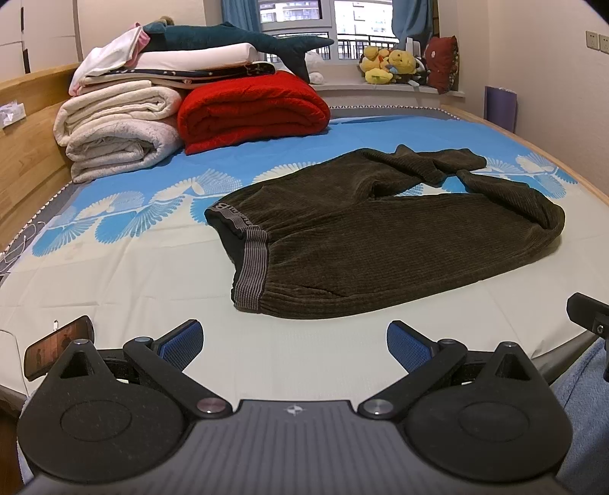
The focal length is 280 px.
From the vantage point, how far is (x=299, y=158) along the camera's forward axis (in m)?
0.823

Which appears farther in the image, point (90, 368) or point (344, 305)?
point (344, 305)

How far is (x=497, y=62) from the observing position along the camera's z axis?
3.615ft

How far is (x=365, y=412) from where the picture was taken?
5.8 cm

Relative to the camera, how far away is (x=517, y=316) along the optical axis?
0.308m

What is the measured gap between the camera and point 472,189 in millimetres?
564

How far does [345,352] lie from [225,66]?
106.4 centimetres

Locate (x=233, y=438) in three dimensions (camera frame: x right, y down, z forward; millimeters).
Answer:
(-13, 38, 49)

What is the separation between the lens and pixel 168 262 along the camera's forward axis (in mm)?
486

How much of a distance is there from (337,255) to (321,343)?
0.145 m

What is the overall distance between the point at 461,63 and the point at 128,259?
6.239ft

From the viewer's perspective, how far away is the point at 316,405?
0.201ft

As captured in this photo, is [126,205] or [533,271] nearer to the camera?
[533,271]

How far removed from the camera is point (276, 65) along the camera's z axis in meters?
1.035

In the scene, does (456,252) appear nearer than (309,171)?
Yes

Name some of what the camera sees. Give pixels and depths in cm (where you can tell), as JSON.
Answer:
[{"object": "wooden headboard", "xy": [23, 152]}, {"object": "red blanket", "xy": [251, 110], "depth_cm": 91.2}, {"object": "phone", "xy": [57, 347]}, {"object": "grey striped waistband", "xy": [249, 267], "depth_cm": 40.5}]

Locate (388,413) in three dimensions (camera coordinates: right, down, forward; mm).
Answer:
(22, 37, 57)

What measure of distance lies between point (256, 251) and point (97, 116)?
103.1 cm
